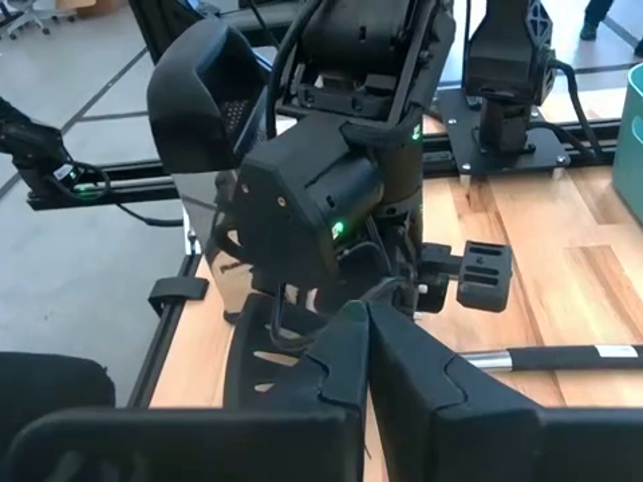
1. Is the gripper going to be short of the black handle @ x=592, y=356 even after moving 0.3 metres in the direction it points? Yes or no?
no
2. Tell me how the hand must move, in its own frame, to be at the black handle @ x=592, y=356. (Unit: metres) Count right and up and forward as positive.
(0.190, -0.141, 0.181)
